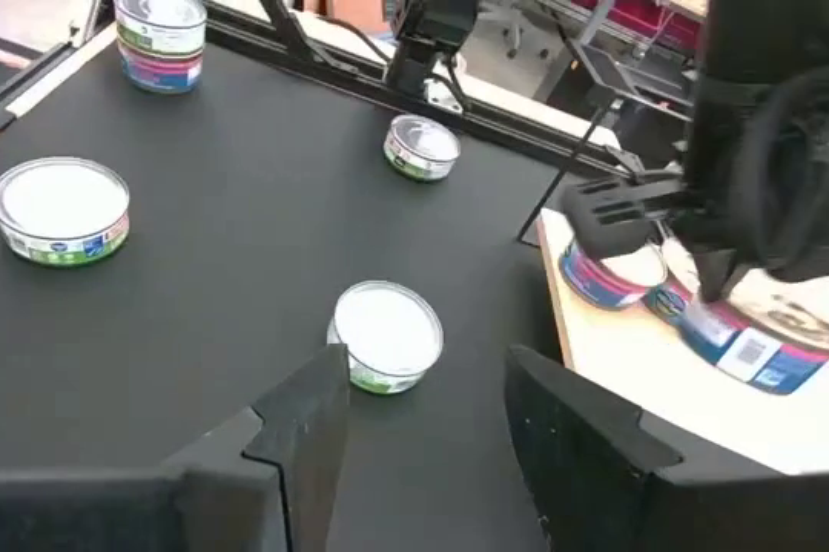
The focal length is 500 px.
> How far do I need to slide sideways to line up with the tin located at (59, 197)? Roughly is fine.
Left by 242mm
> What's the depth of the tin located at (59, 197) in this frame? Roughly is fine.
353mm
